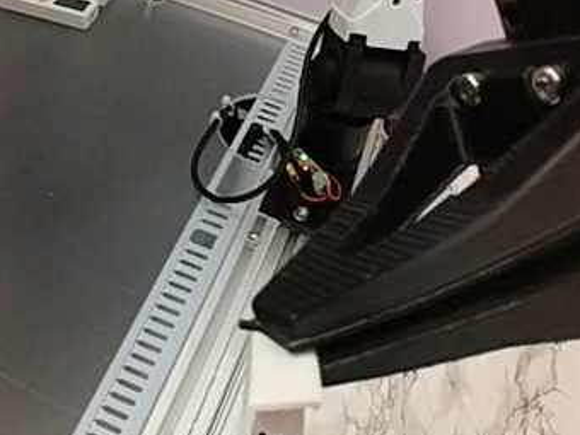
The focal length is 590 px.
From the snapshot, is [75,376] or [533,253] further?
[75,376]

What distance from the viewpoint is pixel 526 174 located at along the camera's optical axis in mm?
79

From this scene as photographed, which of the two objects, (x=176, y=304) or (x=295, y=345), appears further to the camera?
(x=176, y=304)

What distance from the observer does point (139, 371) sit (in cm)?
38.7

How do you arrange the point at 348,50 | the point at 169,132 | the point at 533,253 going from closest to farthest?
the point at 533,253
the point at 348,50
the point at 169,132

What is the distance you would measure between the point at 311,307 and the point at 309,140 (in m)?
0.43

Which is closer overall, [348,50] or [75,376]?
[75,376]

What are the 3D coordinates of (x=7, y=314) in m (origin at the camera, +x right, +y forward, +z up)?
(-0.200, 0.384, -0.073)

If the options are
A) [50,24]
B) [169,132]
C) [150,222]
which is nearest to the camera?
[150,222]

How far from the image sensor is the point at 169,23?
629 mm

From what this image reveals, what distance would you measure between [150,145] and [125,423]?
0.25 m

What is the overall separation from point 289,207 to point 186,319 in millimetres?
132

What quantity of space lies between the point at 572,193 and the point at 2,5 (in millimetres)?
660

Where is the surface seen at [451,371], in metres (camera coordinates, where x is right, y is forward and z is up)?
(0.130, 0.451, -0.123)

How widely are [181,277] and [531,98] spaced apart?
14.54 inches

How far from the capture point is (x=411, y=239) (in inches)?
3.31

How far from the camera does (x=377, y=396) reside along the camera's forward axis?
423 millimetres

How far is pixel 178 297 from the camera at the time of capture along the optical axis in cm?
43.1

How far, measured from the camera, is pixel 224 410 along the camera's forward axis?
15.29 inches

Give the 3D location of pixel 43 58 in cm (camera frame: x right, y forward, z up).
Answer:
(-25.1, 54.8, 16.0)

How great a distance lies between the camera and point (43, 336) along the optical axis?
15.10 inches

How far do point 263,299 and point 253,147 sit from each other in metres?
0.47

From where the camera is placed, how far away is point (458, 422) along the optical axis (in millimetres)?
425
